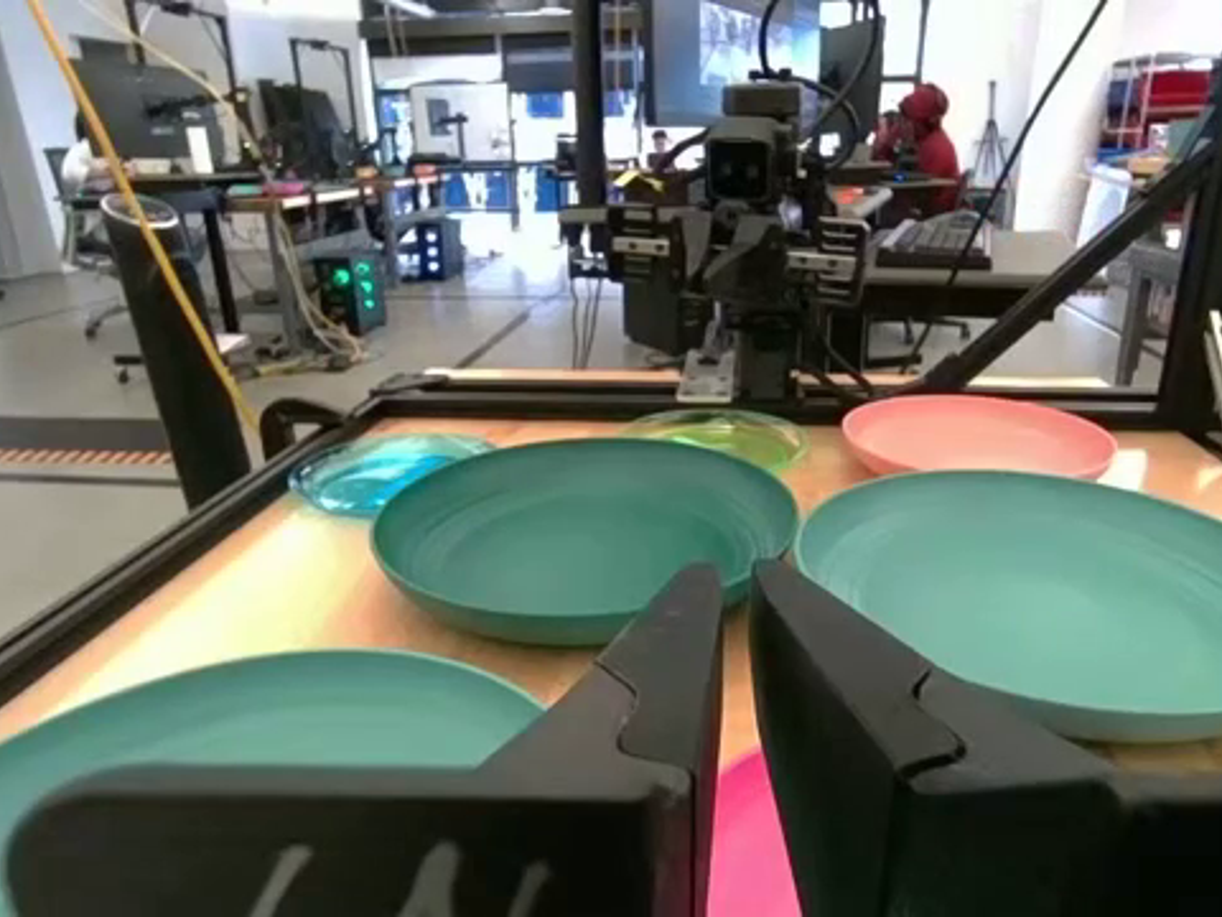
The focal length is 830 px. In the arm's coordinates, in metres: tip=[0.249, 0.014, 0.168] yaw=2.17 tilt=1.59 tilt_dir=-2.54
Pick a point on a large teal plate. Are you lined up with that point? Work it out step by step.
Large teal plate: at (1093, 599)
Where the gripper would land if lowered straight down: below the picture
Offset right in the picture ≈ 0.224 m
Offset up in the picture ≈ 0.306 m
Picture right, in the arm's axes = (cos(yaw), sin(yaw)) = (cos(2.17), sin(2.17)) = (-0.564, 0.826)
Picture up, in the arm's axes = (-sin(yaw), cos(yaw)) = (-0.826, -0.564)
Move = offset right * picture right + offset up * picture up = 0.224 * (-0.564, 0.826) + 0.306 * (-0.826, -0.564) = (-0.379, 0.012) m
New position = tip + move = (0.249, 0.014) + (-0.379, 0.012) = (-0.130, 0.026) m
Length of the move = sqrt((-0.379)^2 + 0.012^2) = 0.379 m
Lined up (within 0.02 m)? 0.379 >= 0.02, so no
